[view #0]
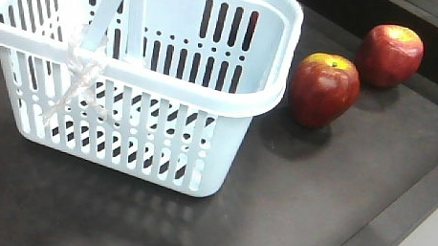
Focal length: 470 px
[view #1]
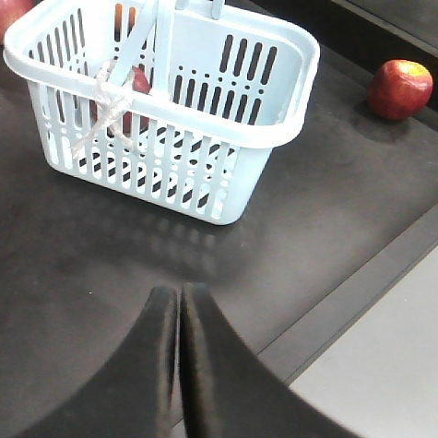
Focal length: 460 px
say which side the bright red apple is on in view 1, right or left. Right.
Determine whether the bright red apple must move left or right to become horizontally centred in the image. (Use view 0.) Left.
